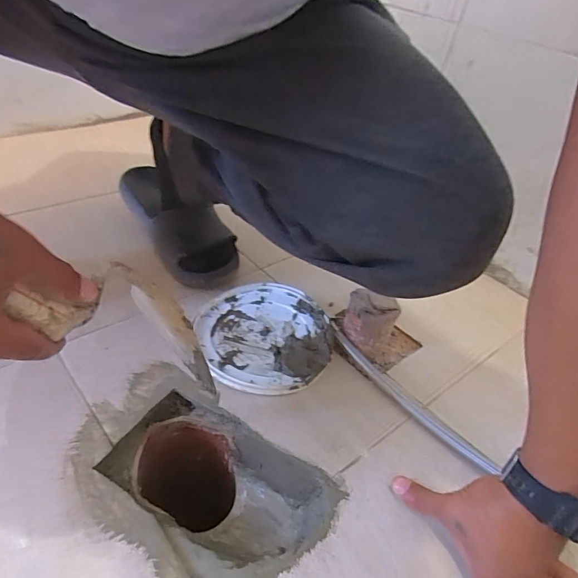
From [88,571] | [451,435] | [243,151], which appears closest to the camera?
[88,571]

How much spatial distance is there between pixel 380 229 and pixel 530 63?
424mm

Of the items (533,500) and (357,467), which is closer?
(533,500)

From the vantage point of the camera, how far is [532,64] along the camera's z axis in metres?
0.592

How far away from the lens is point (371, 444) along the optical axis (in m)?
0.409

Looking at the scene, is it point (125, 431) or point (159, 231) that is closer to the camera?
point (125, 431)

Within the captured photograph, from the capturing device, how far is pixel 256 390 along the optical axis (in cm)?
43.0

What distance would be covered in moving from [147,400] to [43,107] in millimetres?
764

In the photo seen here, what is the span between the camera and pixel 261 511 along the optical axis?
0.398 meters

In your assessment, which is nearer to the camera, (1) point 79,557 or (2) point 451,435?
(1) point 79,557

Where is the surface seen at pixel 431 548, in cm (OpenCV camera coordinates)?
(11.9, 22.0, 32.9)

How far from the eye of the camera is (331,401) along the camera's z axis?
0.447 meters

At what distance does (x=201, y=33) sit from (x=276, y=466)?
376 mm

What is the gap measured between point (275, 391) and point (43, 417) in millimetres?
233

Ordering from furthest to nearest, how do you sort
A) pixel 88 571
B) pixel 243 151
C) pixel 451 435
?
1. pixel 451 435
2. pixel 243 151
3. pixel 88 571

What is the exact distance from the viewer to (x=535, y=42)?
591 millimetres

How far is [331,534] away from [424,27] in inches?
27.79

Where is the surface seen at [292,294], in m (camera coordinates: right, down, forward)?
(0.002, 0.015, 0.549)

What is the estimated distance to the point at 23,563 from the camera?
271mm

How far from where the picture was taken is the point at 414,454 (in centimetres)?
40.7

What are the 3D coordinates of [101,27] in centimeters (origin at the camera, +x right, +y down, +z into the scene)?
(-14.5, -19.3, 33.6)

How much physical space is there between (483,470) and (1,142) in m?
0.977

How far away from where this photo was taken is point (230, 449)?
418mm
